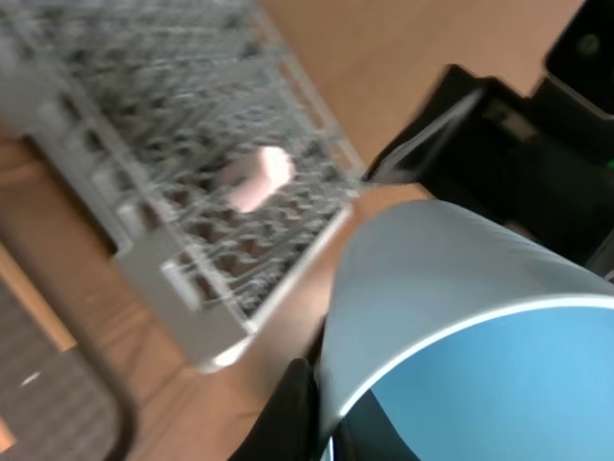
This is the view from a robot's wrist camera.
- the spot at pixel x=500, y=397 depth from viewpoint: 11.8 cm
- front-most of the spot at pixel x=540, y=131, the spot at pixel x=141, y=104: the spot at pixel x=540, y=131
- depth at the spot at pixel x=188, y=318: 44.1 cm
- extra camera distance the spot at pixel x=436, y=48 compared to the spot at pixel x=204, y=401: 32.3 cm
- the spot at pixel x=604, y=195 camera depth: 18.3 cm
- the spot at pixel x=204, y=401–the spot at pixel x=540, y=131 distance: 42.0 cm
